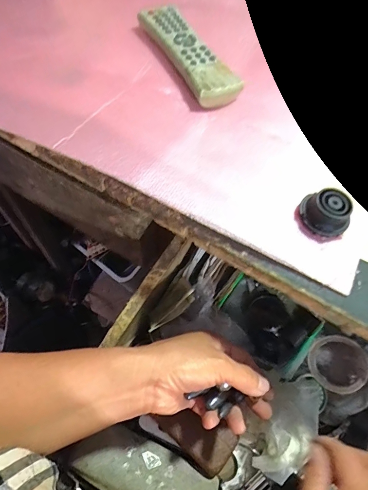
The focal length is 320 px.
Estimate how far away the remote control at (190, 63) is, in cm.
34.6
